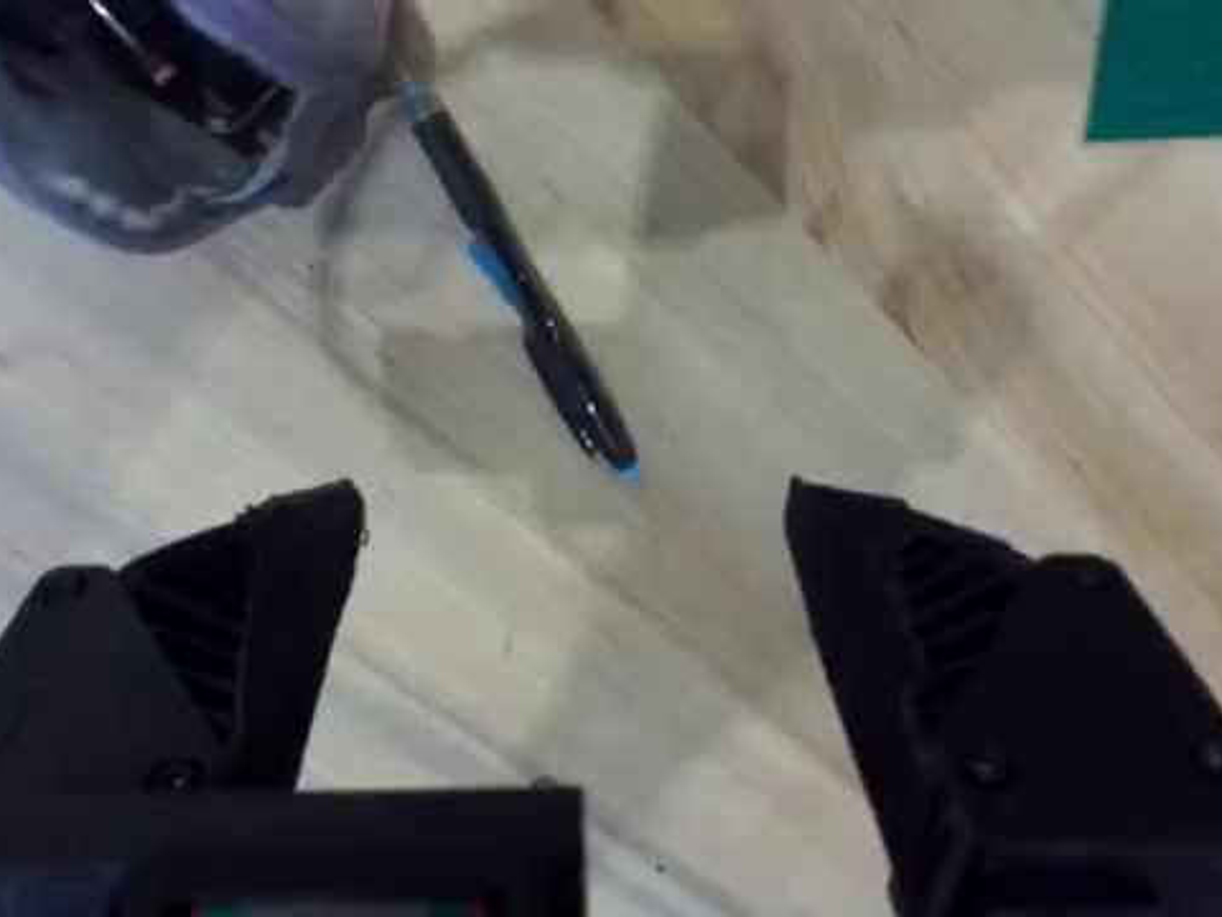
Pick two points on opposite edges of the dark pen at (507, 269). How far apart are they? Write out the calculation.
Real size ≈ 14.1 cm
Edge pixels: (402, 86), (627, 477)
Apparent size = √((627 - 402)² + (477 - 86)²) = 451 px
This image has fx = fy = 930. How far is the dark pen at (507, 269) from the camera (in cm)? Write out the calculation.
Distance from the camera = focal length · real size / apparent size = 930 · 14.1 / 451 = 29.1 cm
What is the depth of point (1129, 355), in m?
0.305
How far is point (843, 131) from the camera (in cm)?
27.8
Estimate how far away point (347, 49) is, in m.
0.222
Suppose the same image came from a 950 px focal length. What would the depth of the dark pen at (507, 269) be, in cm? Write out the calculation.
Distance from the camera = focal length · real size / apparent size = 950 · 14.1 / 451 = 29.7 cm
